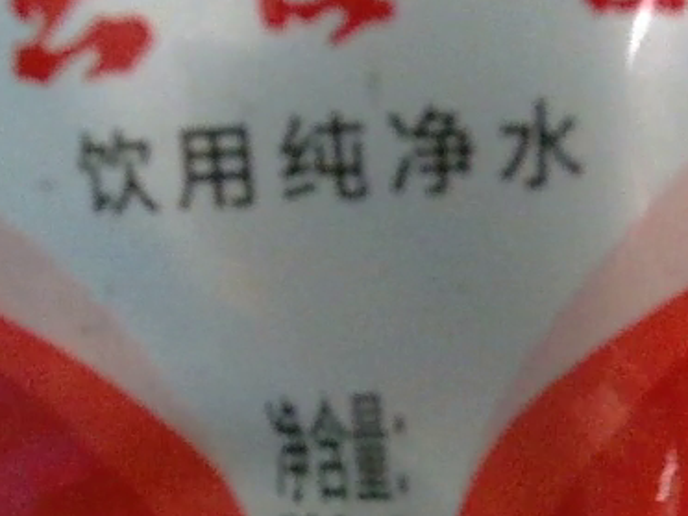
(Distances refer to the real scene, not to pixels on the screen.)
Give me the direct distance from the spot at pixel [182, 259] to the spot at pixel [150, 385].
1.0 cm.
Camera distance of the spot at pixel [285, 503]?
5.2 cm.
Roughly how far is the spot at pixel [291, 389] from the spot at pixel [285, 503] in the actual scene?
0.9 cm.
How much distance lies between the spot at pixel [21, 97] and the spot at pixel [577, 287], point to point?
4.1 cm.
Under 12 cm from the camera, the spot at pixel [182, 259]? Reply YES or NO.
YES.
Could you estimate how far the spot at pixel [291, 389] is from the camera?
5.1 cm.
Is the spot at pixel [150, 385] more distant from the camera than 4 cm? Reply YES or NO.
YES.
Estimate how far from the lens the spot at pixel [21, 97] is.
5.1 cm.
